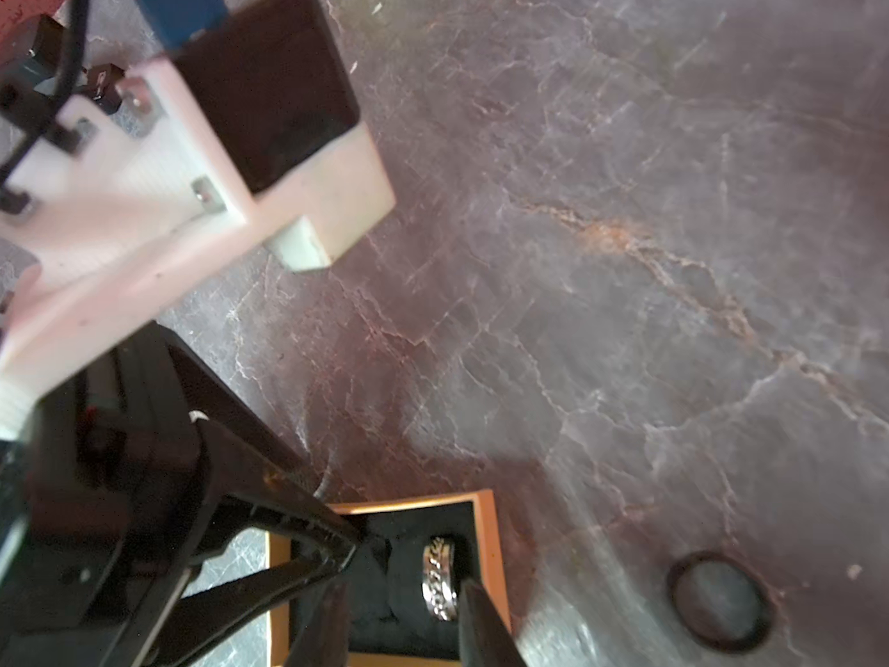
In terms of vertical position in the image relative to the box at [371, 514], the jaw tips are further down.
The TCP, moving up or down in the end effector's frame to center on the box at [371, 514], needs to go 2.2 cm down.
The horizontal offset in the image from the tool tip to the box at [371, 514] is 0.9 cm left.
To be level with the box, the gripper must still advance 5.1 cm.
